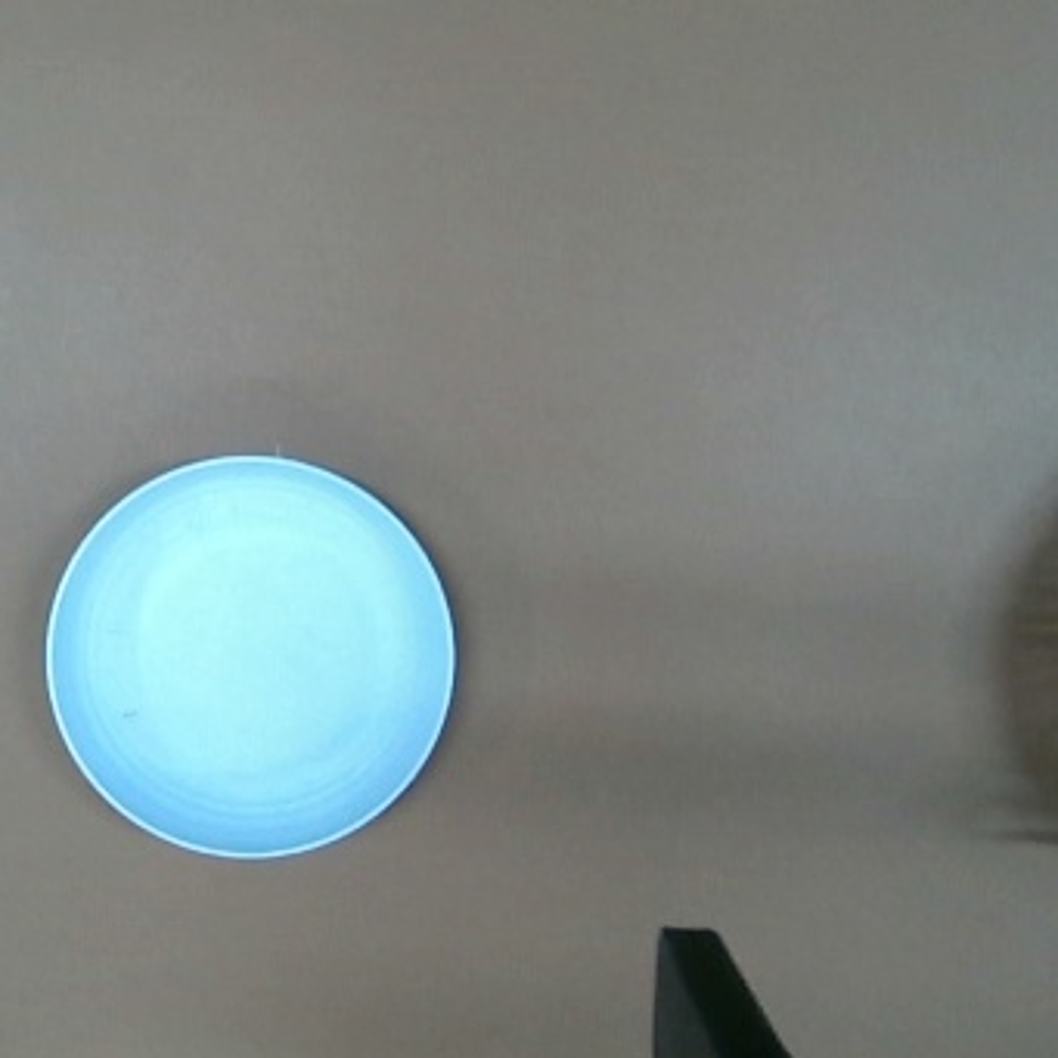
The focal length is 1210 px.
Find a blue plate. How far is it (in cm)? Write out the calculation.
Pixel: (252, 637)
Endpoints: (107, 515), (393, 801)
Size in pixels = sqrt((393 - 107)^2 + (801 - 515)^2) = 404 px
Actual size: about 20.0 cm
Depth = focal length * actual size / size in pixels = 1210 * 20.0 / 404 = 59.9 cm
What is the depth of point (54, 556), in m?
0.607
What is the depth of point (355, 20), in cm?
59.3
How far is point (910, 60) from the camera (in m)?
0.607
